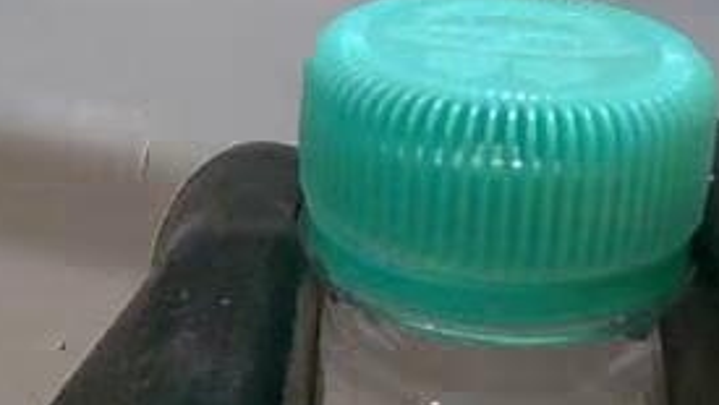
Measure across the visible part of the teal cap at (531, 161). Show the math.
Real span ≈ 3.0 cm
Edges: (298, 142), (710, 177)
Span in pixels = √((710 − 298)² + (177 − 142)²) = 413 px
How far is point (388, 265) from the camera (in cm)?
7.3
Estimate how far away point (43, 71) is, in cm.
20.2
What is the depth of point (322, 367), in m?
0.078
